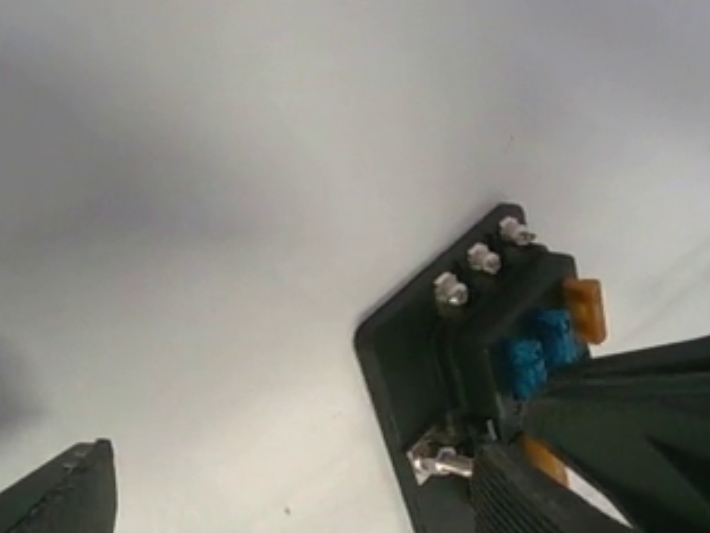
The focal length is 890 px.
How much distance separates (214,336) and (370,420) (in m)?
0.06

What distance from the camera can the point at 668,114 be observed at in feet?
1.06

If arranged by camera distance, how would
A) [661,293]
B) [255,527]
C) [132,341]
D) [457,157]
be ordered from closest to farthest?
[132,341] → [255,527] → [457,157] → [661,293]

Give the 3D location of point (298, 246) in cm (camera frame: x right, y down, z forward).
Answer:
(-1.3, -0.4, 19.8)

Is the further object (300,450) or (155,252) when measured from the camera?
(300,450)

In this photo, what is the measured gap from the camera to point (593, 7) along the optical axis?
27.6cm

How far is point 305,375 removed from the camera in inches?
8.01

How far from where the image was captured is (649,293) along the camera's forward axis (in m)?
0.33

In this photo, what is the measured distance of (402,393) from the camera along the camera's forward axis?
0.731 feet

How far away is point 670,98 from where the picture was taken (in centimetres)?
32.0

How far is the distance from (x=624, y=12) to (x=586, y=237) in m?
0.07

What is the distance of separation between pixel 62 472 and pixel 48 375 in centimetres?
3.6

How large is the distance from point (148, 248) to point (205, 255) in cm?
1.4

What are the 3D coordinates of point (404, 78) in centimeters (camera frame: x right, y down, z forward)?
(1.1, -4.4, 21.7)

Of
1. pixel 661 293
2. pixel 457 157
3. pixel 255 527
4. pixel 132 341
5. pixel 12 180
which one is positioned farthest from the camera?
pixel 661 293

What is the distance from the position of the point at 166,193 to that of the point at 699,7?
235mm

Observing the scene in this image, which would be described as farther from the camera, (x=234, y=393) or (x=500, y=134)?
(x=500, y=134)

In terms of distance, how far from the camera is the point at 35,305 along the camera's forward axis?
0.499 feet

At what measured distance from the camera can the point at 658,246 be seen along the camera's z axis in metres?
0.33

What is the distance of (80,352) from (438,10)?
12.2cm

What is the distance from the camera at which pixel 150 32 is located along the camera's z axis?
0.16 meters

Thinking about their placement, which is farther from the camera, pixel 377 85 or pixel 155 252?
pixel 377 85

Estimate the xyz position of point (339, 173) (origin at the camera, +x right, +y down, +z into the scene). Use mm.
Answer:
(-4, -21, 204)
